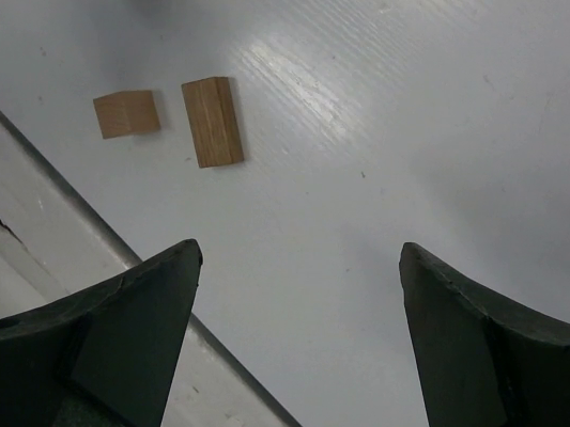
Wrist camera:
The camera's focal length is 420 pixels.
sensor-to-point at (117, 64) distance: 33 cm
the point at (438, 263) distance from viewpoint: 12 cm
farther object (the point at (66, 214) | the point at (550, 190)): the point at (66, 214)
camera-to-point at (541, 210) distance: 22 cm
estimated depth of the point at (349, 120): 26 cm
